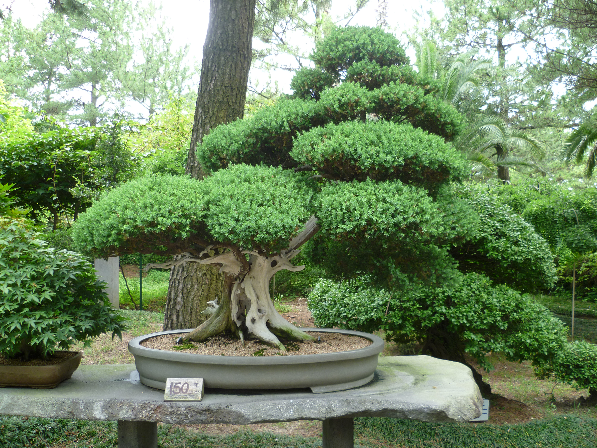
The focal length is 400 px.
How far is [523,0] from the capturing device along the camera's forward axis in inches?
303

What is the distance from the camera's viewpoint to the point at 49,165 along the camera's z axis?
5.79m

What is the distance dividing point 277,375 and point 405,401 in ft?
2.05

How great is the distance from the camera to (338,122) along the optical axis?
7.77 feet

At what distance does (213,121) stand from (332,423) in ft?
8.40

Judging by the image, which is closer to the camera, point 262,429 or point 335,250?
point 335,250

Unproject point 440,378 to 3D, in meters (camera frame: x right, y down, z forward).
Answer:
(0.83, 0.90, 2.33)

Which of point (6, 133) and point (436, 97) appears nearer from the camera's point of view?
point (436, 97)

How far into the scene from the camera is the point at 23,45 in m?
14.1

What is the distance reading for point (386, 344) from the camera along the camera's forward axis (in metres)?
5.91

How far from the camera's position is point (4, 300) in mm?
1899

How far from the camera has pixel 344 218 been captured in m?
1.85

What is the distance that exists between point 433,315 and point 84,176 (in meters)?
4.97

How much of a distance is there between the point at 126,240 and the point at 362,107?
142 centimetres

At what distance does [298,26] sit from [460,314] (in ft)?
29.5

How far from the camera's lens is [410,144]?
195 centimetres

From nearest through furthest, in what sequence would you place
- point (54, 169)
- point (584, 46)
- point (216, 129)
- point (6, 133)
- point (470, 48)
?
point (216, 129)
point (54, 169)
point (6, 133)
point (584, 46)
point (470, 48)

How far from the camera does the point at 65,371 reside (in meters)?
2.14

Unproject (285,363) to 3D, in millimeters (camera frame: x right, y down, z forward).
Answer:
(-62, 663, 1917)

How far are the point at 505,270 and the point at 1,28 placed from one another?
17738 mm

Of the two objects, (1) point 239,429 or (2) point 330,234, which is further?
(1) point 239,429

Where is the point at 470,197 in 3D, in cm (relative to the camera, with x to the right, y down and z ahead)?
(182, -28, 426)

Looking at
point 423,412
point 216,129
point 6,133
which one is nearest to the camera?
point 423,412
